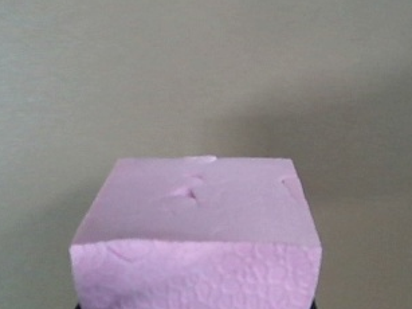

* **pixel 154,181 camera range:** 156 millimeters.
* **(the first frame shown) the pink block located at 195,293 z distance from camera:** 127 millimeters.
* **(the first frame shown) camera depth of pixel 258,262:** 125 millimeters.
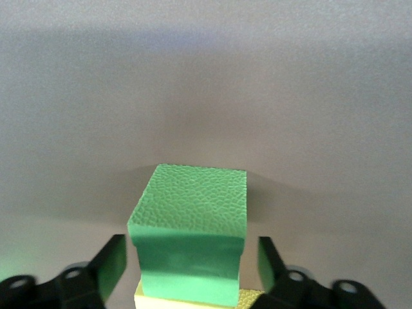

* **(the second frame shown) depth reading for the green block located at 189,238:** 126 millimeters.
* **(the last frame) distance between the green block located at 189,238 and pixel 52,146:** 124 millimeters.
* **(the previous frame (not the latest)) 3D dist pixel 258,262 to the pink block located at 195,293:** 17 millimeters.
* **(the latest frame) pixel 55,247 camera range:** 232 millimeters.
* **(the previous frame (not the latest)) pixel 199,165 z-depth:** 168 millimeters.
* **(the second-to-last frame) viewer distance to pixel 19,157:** 265 millimeters.
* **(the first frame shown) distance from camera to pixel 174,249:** 123 millimeters.
